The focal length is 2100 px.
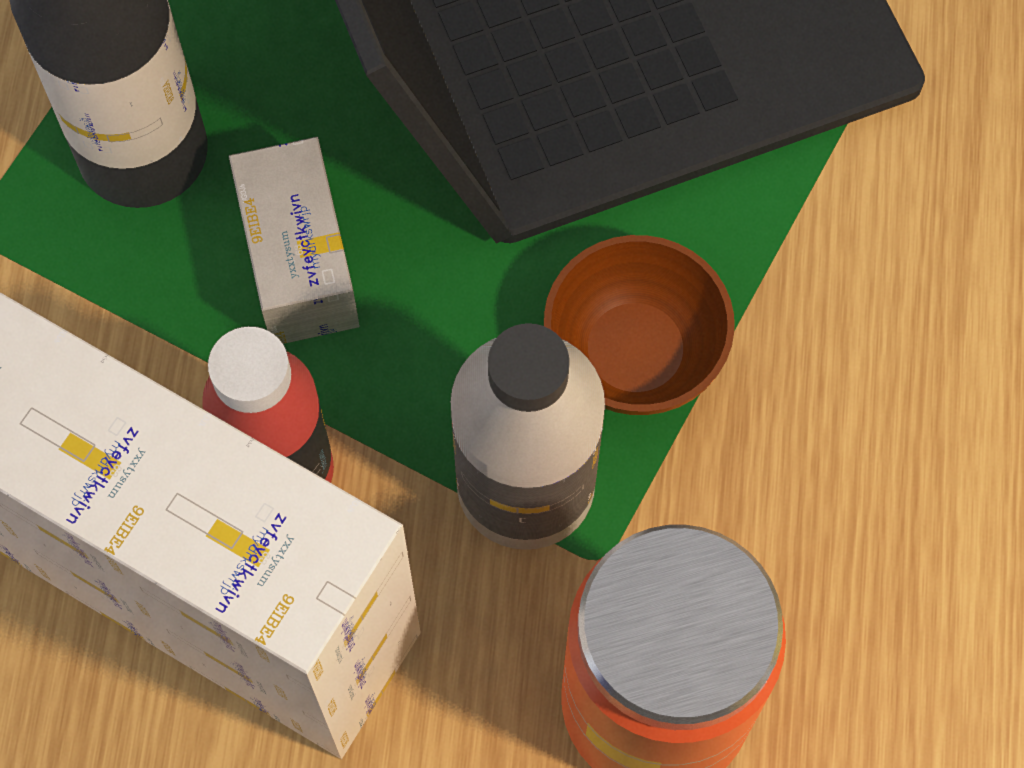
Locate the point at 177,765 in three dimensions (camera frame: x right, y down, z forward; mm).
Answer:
(-137, 157, 863)

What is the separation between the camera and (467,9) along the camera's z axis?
97.3cm

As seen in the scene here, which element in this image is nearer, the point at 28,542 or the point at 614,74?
the point at 28,542

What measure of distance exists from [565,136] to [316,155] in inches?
4.55

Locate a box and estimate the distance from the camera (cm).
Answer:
[294, 241], 89.9 cm

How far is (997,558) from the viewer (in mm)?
894

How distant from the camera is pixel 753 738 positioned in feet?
2.846

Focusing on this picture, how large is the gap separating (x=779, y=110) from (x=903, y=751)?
293mm

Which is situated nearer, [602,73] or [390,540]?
[390,540]

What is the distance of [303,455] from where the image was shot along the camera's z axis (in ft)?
2.764

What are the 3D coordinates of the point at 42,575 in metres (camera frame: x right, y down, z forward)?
(-0.197, 0.080, 0.880)

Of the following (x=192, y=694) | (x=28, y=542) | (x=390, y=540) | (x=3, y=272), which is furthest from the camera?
(x=3, y=272)

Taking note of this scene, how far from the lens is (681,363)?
0.920 m

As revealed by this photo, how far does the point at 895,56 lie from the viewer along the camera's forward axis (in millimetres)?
965

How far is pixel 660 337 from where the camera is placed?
0.925m

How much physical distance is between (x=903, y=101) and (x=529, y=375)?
29.2 cm

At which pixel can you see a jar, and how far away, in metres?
(670, 651), 0.742 metres

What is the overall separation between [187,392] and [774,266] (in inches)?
10.50

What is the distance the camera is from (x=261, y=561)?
73.0 centimetres
